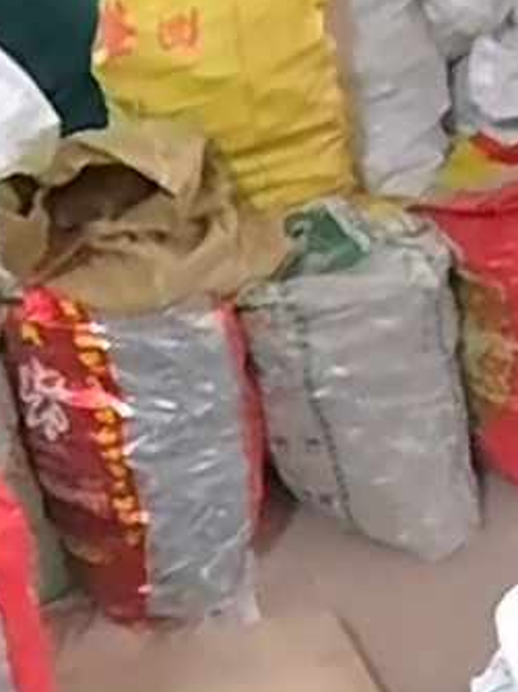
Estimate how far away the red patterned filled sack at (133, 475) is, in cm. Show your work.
Opposite edges: (48, 289), (126, 622)
Real span ≈ 41.3 cm
Apparent span = √((126 - 48)² + (622 - 289)²) = 342 px
Focal length ≈ 1180 px
Distance = focal length × real span / apparent span = 1180 × 41.3 / 342 = 142.5 cm
